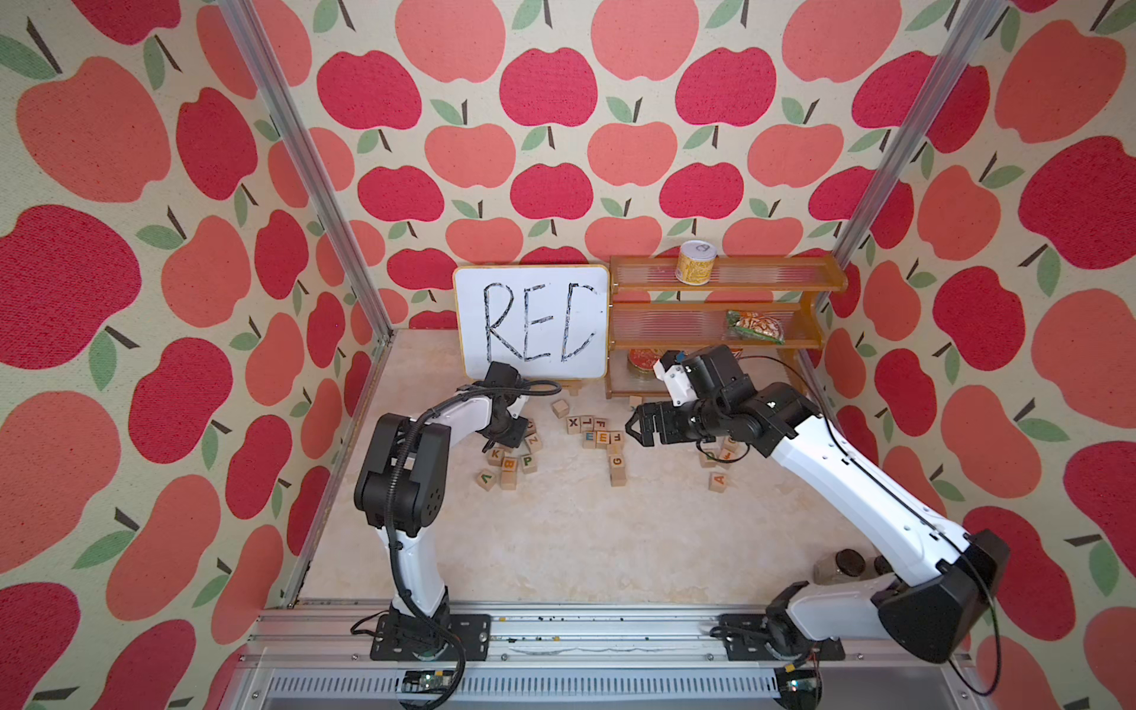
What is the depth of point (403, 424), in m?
0.564
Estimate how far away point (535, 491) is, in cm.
93.3
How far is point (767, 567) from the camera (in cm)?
83.8
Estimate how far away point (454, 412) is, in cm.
62.7
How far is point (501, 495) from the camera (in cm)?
92.8
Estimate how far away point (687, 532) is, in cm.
87.3
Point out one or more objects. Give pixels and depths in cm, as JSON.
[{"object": "green snack bag", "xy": [758, 324], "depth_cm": 95.5}]
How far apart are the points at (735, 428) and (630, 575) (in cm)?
43.7
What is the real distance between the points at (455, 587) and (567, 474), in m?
0.308
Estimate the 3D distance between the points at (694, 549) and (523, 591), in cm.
34.1
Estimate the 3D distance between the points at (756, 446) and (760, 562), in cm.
43.3
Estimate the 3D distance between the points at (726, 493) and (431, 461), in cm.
66.2
